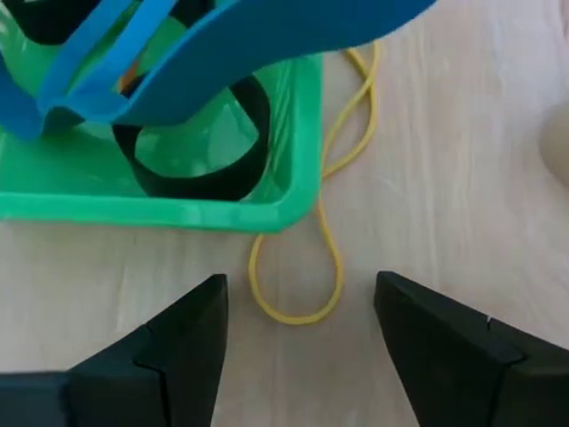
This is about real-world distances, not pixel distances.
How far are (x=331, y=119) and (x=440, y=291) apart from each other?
6.2cm

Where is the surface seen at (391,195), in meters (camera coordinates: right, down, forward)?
(0.033, -0.006, 0.119)

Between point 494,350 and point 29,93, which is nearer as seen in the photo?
point 494,350

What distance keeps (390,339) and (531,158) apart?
0.243ft

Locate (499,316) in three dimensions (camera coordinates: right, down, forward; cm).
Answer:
(6.0, 2.9, 11.0)

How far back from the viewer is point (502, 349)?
0.211 feet

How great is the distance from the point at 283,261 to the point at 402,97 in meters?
0.066

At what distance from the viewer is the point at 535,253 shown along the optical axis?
0.115 metres

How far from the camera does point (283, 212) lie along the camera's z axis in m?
0.063

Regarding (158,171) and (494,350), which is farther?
(158,171)

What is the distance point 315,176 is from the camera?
64mm

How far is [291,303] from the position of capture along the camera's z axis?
0.110m

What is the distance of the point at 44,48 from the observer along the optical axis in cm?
12.9

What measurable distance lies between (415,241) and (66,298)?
0.344ft

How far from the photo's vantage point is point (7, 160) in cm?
11.8

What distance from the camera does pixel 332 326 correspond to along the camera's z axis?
109 millimetres

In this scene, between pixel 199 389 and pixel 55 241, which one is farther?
pixel 55 241
